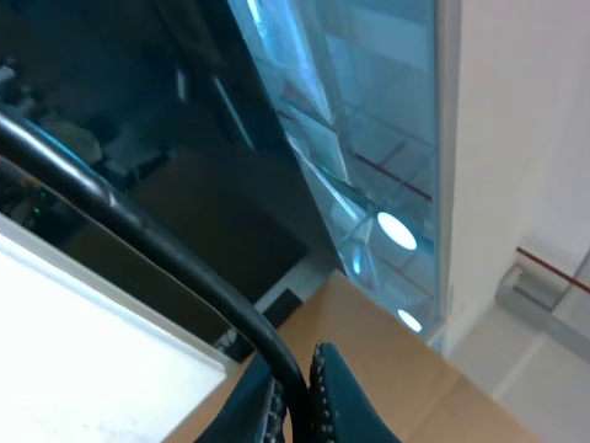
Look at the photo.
How far back from the lens is the spot at pixel (488,123)? -> 1306 millimetres
How far back from the lens is the spot at pixel (207,142)? -> 763 millimetres
How far back from the lens is the spot at pixel (298,356)? -> 1033 millimetres
How far back from the lens is the spot at pixel (452,273)? -> 1940 millimetres
How far back from the lens is the spot at pixel (310,426)? -> 77 millimetres
